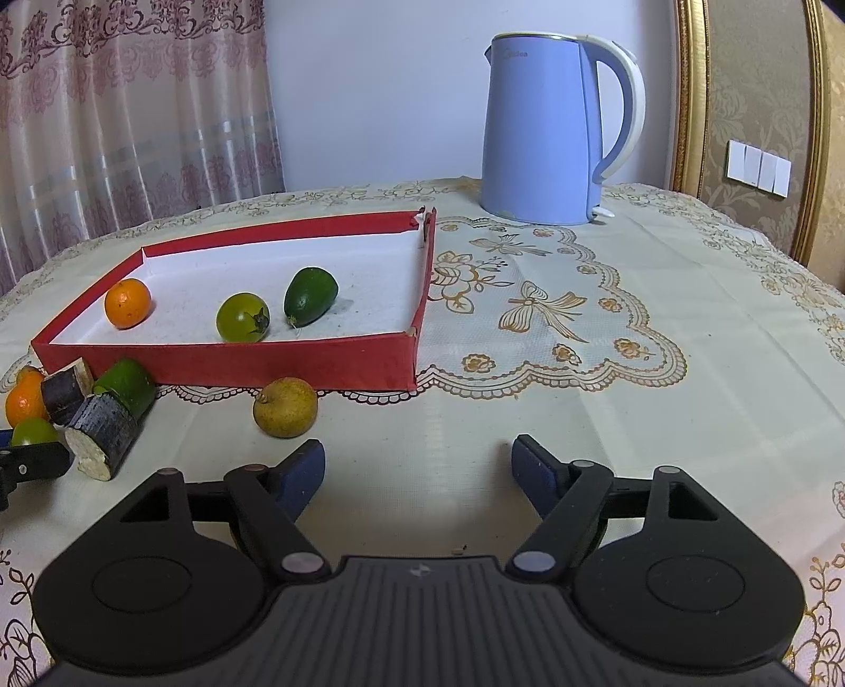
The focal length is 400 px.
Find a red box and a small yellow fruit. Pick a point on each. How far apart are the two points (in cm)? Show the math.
Red box: at (376, 256), depth ≈ 32.8 cm
Small yellow fruit: at (285, 404), depth ≈ 16.5 cm
Difference across the image ≈ 10.6 cm
Depth difference = 32.8 - 16.5 = 16.3 cm
Straight-line distance = √(difference across the image² + depth difference²) = √(10.6² + 16.3²) = 19.4 cm
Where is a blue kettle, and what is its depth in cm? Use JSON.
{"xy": [544, 168], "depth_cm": 38.5}
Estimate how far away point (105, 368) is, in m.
0.199
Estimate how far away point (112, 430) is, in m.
0.150
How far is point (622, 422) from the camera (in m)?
0.171
